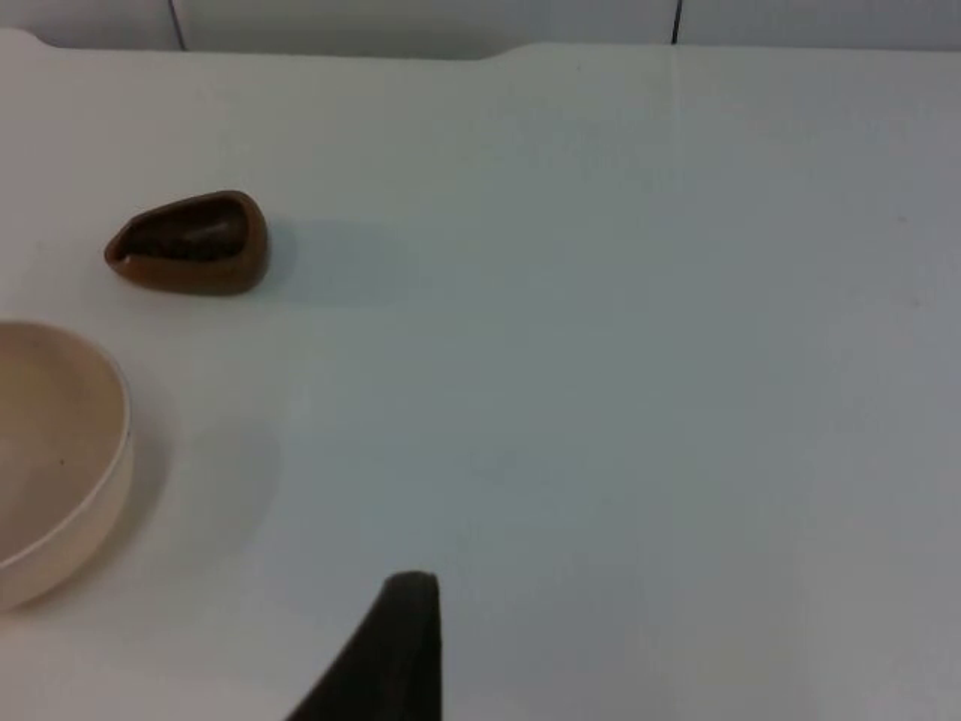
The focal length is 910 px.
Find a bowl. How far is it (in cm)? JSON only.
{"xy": [65, 397], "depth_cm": 45.8}
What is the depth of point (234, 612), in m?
0.415
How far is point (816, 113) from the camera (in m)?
0.655
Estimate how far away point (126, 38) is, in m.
0.752
